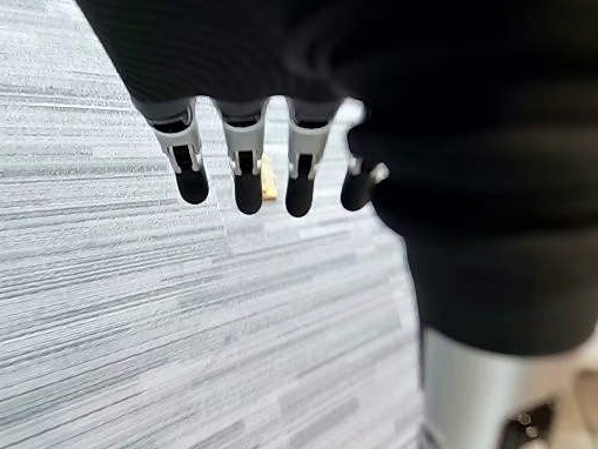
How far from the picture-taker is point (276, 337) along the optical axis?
768mm

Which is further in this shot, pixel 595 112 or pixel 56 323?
pixel 56 323

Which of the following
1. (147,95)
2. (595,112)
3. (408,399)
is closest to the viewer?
(595,112)

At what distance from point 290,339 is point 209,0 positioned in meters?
0.783

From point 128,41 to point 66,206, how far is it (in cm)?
64.1

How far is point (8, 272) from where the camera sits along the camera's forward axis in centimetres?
53.2

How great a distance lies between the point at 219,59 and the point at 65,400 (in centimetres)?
62.5

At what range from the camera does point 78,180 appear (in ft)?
2.068

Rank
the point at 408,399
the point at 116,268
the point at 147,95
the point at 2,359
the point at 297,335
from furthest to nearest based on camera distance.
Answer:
the point at 408,399 > the point at 297,335 > the point at 116,268 > the point at 2,359 > the point at 147,95

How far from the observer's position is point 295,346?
79.2 centimetres

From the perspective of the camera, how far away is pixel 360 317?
0.943 metres

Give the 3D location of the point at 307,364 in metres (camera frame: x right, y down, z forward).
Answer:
(0.017, 0.318, 0.794)

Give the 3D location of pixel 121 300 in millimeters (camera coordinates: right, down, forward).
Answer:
(-299, 128, 608)

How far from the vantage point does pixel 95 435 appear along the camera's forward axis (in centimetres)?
52.4

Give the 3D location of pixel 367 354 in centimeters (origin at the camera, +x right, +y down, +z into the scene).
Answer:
(17.7, 34.1, 92.1)

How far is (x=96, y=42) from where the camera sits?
727mm

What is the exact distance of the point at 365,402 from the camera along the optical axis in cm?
86.9

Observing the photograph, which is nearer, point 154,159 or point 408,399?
point 154,159

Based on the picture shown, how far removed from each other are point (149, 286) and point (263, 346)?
26.0 centimetres

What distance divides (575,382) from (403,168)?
1356mm

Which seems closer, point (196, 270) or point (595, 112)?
point (595, 112)

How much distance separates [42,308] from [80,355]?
8.9cm

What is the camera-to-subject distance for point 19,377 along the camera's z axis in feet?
1.626
